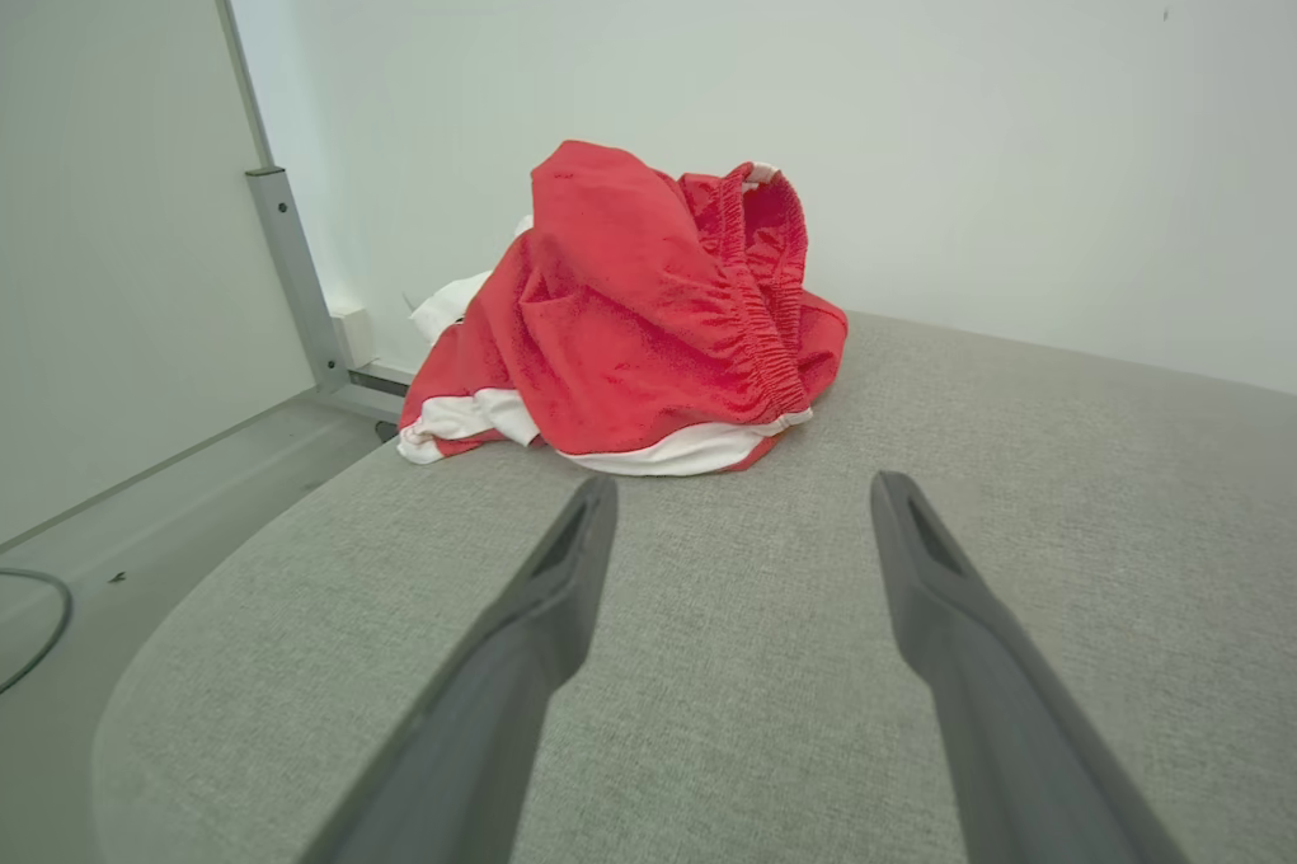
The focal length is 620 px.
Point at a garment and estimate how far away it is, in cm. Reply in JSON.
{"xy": [643, 348], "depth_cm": 31.3}
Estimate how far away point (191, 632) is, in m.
0.248
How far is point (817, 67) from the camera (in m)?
0.604
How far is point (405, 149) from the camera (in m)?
0.801
